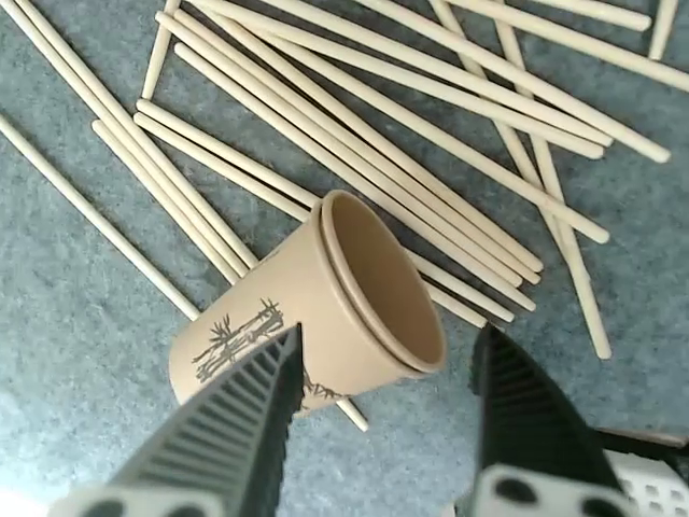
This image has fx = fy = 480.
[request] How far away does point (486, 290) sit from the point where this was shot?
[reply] 21.9 cm
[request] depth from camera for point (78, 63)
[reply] 21.9 cm
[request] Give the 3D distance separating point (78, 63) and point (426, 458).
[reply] 24.7 cm
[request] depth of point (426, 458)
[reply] 24.1 cm
